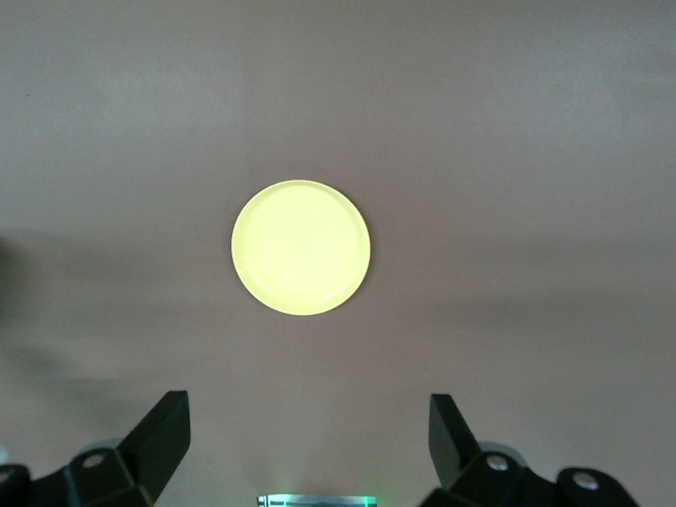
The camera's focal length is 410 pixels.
Prompt: Tell me the sideways offset of the yellow plate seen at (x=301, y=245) relative to the end effector.
A) right 3.9 centimetres
B) left 3.9 centimetres
Response: B)

Prompt: Approach-axis distance from fingertips to the yellow plate, please.
A) 12.5 centimetres
B) 22.4 centimetres
C) 40.2 centimetres
Response: C)

